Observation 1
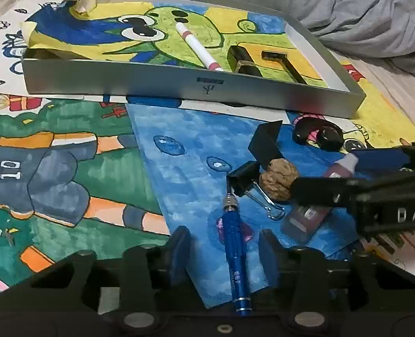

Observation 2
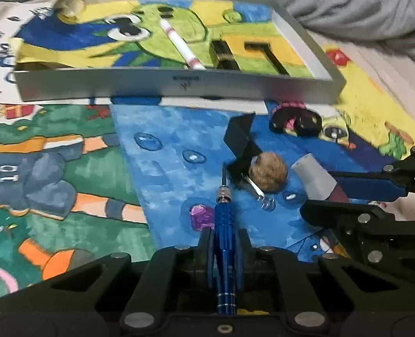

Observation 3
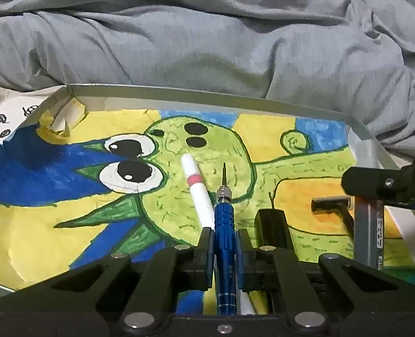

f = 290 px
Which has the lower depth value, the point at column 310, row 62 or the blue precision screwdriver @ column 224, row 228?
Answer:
The blue precision screwdriver @ column 224, row 228.
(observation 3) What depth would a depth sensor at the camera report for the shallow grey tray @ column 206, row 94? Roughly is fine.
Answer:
32 centimeters.
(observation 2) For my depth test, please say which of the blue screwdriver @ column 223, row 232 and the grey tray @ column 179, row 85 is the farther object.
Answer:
The grey tray.
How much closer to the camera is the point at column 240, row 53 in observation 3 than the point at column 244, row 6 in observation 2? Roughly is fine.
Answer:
13 centimeters.
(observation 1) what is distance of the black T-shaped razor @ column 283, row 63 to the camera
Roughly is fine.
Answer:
34 centimeters.
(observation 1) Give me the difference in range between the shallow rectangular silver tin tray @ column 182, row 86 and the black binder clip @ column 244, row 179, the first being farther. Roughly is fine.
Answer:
4 centimeters.
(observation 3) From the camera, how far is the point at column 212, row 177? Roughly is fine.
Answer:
25 centimeters.
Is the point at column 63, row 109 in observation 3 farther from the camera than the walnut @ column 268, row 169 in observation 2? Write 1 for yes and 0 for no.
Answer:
1
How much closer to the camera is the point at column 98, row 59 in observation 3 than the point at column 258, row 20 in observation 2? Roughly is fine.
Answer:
11 centimeters.
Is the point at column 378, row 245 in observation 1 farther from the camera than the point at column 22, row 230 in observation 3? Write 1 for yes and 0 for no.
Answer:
1
